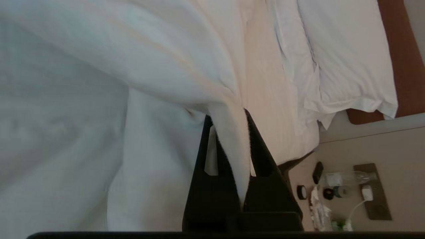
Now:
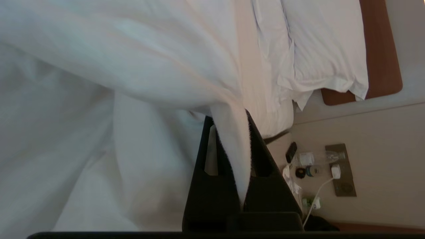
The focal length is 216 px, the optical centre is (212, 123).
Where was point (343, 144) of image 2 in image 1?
[373, 164]
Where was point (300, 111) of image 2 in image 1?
[325, 130]
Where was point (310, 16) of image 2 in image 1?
[334, 40]
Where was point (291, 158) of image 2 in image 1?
[318, 179]
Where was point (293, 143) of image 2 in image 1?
[319, 163]
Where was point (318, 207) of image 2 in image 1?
[349, 230]
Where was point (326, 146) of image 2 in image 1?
[354, 166]
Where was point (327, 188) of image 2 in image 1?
[359, 211]
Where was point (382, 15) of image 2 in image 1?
[407, 34]
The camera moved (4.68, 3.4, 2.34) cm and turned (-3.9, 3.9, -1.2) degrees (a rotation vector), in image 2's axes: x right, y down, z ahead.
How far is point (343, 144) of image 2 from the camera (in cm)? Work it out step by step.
Match in image 1: (373, 164)
Lens distortion: small
With the camera's turn undone = (373, 164) rotated by (3.9, -3.9, 1.2) degrees = (349, 150)
Parallax in x = 349 - 343 = 6 px, too small to triangulate
Depth: about 105.6 cm
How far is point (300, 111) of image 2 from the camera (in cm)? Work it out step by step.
Match in image 1: (325, 130)
Lens distortion: small
With the camera's turn undone = (325, 130) rotated by (3.9, -3.9, 1.2) degrees = (307, 117)
Parallax in x = 307 - 300 = 7 px, too small to triangulate
Depth: about 115.5 cm
